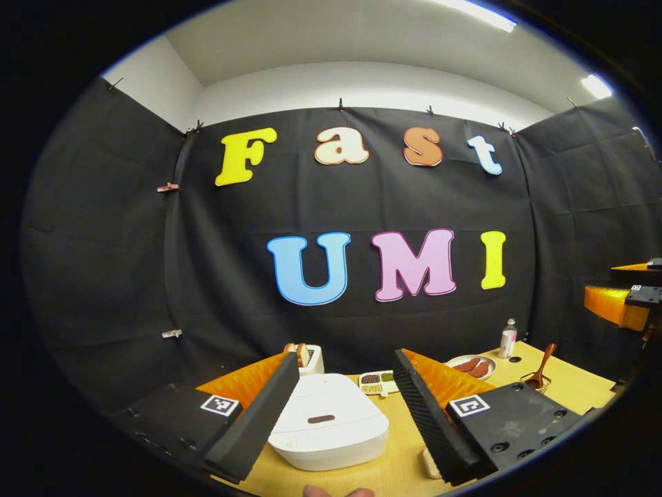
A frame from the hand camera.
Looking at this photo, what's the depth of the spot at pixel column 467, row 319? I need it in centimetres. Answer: I'd estimate 78.8 centimetres.
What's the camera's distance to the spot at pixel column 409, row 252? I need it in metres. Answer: That's 0.829 metres.
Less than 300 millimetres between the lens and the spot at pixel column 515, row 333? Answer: no
